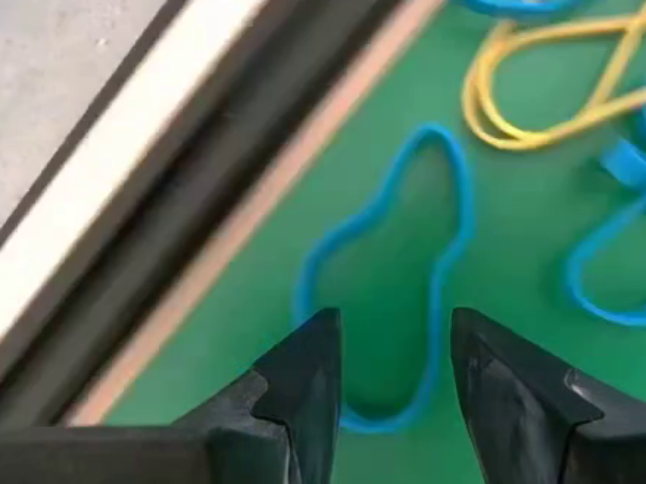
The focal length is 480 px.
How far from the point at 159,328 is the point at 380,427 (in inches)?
2.45

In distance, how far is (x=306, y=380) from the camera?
0.232ft

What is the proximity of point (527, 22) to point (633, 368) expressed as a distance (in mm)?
85

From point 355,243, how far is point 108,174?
6.2 cm

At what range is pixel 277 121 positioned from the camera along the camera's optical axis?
0.12m

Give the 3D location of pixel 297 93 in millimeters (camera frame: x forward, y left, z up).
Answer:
(114, 6, 35)

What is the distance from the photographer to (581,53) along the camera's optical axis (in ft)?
0.35

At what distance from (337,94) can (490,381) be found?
0.08 m

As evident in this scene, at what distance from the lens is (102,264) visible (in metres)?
0.12

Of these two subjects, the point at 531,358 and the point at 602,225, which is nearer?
the point at 531,358

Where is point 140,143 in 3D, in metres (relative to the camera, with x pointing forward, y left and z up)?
(0.115, 0.043, 0.023)

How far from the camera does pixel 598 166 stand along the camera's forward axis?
10.8 centimetres

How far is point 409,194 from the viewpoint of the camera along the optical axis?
0.12 meters

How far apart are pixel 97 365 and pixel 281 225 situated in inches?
2.42

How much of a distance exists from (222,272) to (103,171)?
0.122 feet

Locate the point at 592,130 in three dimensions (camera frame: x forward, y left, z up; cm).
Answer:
(10.7, -6.3, 2.6)

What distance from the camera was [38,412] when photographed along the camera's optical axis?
12.4 cm

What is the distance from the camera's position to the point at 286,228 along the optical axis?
0.12 metres

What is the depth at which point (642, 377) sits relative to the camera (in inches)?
4.19

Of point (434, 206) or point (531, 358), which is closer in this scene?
point (531, 358)

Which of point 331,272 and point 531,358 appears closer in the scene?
point 531,358
